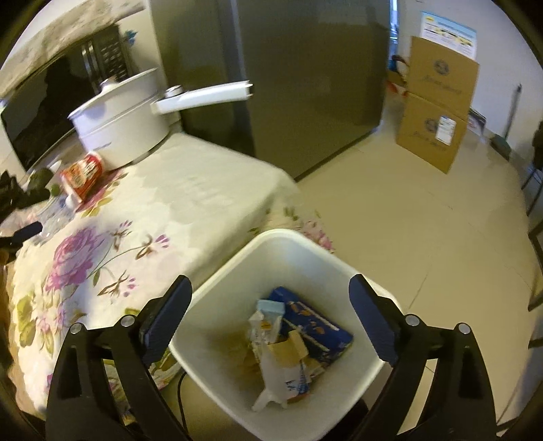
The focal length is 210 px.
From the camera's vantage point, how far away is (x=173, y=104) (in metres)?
0.338

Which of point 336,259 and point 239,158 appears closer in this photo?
point 336,259

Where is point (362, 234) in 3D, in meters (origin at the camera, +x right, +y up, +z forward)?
(0.273, -0.038, 0.580)

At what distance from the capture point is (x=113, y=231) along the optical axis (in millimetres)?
249

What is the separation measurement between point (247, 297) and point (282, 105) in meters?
0.438

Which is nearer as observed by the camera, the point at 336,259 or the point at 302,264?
the point at 336,259

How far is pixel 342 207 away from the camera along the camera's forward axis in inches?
25.57

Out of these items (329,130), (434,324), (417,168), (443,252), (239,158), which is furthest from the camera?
(417,168)

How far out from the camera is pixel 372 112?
31.74 inches

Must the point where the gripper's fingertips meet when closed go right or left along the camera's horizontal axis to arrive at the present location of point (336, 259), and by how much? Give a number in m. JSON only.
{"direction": "right", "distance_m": 0.081}

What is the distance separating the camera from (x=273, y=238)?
0.286m

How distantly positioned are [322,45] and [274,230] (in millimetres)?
525

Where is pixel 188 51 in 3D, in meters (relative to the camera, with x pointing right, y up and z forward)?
(-0.242, 0.498, 0.421)

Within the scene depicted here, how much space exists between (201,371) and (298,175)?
0.687m

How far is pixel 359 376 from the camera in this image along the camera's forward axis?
17.5 cm

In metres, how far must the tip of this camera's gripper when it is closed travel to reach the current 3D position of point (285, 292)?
0.282

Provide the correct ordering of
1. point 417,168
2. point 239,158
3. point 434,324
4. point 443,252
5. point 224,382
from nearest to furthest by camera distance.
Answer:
point 224,382 → point 239,158 → point 434,324 → point 443,252 → point 417,168

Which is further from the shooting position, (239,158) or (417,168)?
(417,168)

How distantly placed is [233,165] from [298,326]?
0.309 m

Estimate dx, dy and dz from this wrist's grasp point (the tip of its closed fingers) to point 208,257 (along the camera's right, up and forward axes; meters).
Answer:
(-0.072, -0.004, 0.099)

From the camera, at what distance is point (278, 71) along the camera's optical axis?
386 millimetres

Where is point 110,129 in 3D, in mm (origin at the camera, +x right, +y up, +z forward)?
(-310, 179, 286)

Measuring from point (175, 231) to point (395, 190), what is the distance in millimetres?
747

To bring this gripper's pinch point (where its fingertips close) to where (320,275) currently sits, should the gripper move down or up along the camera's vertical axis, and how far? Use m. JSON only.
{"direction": "down", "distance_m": 0.040}

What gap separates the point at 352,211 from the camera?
2.091ft

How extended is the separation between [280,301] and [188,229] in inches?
9.33

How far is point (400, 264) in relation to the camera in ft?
1.657
